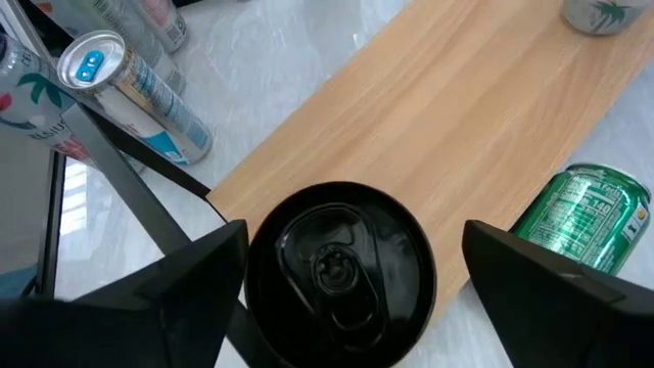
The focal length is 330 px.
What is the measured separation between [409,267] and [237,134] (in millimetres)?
290

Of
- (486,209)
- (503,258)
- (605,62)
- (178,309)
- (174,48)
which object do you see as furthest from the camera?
(174,48)

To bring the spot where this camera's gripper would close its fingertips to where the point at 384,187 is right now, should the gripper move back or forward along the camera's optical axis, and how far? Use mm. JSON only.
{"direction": "forward", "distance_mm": 157}

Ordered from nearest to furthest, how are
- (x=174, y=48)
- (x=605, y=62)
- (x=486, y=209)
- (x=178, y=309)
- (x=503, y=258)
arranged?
(x=178, y=309) → (x=503, y=258) → (x=486, y=209) → (x=605, y=62) → (x=174, y=48)

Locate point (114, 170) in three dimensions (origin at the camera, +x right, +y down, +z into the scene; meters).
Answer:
(-0.091, -0.006, 0.142)

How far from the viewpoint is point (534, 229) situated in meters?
0.232

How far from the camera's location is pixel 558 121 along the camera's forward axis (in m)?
0.264

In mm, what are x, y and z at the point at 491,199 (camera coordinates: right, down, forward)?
(125, 12, 250)

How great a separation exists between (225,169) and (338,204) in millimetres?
260

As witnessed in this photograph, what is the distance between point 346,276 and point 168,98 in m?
0.245

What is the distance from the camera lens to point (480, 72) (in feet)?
0.951

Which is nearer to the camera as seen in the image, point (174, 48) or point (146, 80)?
point (146, 80)

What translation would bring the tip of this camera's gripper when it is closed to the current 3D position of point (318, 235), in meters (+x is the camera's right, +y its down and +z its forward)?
(-0.013, -0.001, 0.000)

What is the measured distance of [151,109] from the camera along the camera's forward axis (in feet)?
0.876

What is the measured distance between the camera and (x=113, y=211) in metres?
0.348

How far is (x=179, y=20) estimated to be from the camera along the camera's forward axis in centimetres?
39.8

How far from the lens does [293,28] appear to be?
0.397 meters

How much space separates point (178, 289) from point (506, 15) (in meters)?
0.360

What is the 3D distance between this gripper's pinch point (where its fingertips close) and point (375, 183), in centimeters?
16.4

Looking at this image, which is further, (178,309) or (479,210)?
(479,210)

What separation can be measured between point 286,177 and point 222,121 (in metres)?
0.136

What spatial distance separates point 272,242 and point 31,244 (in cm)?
38.2

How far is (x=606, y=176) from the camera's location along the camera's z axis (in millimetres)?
231

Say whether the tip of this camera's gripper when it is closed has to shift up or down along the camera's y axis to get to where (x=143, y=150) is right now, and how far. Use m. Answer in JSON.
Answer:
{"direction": "up", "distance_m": 0.039}

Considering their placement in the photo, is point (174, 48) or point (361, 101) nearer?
point (361, 101)

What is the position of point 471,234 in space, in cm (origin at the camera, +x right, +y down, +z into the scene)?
(4.7, 1.6, 10.6)

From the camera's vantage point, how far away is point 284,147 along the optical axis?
28.8cm
